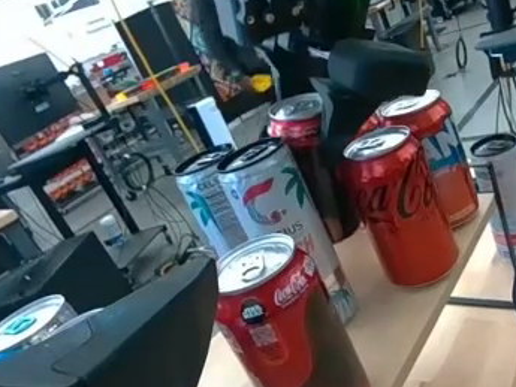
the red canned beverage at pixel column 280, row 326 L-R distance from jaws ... 1.3 inches left
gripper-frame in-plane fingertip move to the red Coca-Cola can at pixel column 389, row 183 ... 1.5 inches right and 2.3 inches down
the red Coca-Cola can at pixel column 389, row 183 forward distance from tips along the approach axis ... 9.5 inches
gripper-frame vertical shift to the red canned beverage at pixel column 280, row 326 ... 3.8 inches down
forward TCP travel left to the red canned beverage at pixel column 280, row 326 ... 4.7 inches
